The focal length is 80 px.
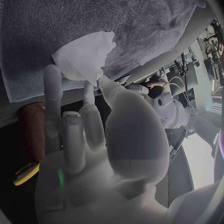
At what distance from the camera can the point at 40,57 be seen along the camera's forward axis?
4.8 cm

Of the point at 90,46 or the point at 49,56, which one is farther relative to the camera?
the point at 90,46

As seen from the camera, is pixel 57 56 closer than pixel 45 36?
No

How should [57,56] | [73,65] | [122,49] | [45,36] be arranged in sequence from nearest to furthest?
1. [45,36]
2. [57,56]
3. [73,65]
4. [122,49]

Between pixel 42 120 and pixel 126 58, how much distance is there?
0.238 meters

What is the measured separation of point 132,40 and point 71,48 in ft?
0.317

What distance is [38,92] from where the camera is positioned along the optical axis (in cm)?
9.6

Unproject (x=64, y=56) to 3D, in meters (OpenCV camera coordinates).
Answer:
(-0.053, -0.051, 0.065)

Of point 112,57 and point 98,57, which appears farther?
point 112,57

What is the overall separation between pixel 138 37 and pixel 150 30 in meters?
0.022

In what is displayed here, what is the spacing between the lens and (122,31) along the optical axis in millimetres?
76

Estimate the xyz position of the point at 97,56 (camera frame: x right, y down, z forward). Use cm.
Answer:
(-1.9, -6.2, 9.3)

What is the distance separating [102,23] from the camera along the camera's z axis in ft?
0.179

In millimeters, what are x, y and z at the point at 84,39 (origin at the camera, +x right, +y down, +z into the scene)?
(-28, -64, 64)

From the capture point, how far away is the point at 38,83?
0.253 feet

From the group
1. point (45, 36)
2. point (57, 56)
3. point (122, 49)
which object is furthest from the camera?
point (122, 49)

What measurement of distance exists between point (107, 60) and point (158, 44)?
0.433 feet

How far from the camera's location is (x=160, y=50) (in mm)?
179

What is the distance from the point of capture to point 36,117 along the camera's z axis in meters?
0.120

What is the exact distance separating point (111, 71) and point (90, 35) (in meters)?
0.138

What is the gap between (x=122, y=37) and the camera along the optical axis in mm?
86

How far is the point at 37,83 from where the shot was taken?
0.250 feet

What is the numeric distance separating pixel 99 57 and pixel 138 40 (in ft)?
0.247
